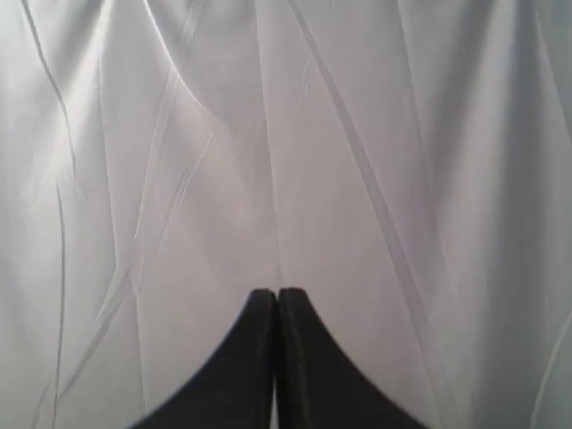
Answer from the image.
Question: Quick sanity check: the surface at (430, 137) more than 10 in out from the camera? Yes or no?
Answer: Yes

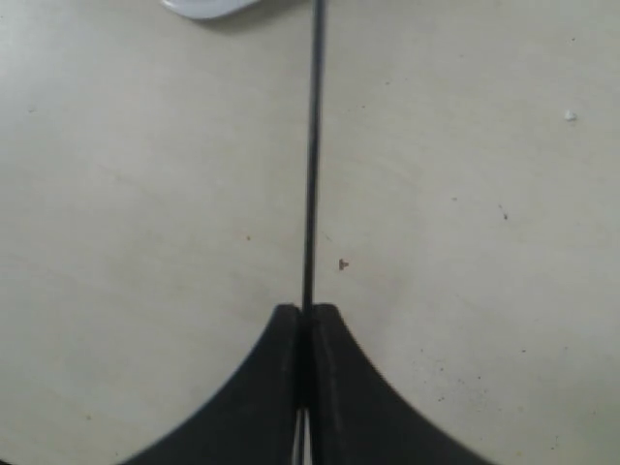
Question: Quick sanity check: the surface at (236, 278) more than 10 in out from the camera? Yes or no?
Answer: No

